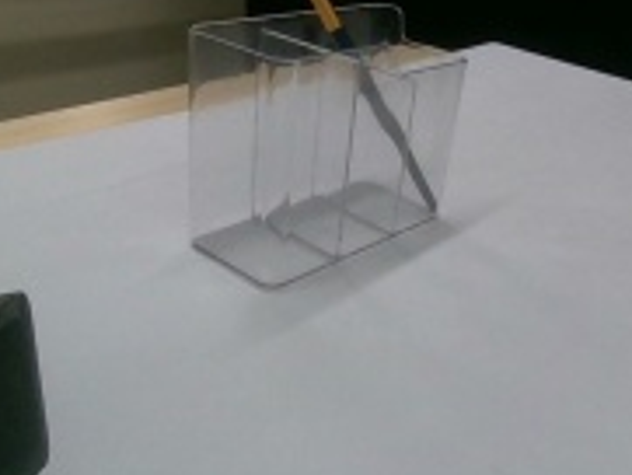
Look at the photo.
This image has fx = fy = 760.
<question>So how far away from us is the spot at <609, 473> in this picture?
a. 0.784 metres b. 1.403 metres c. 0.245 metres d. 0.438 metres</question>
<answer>c</answer>
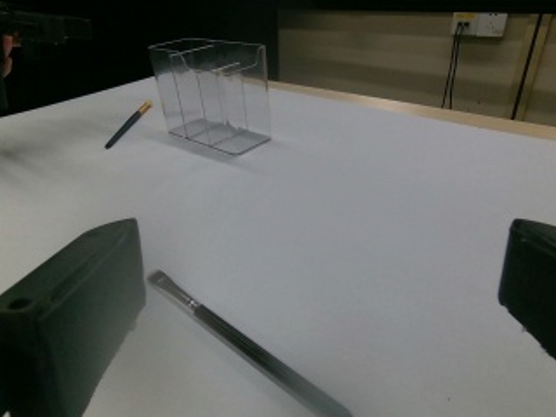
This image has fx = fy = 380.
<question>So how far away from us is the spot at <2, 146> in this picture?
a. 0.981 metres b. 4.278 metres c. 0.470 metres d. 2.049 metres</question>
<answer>c</answer>
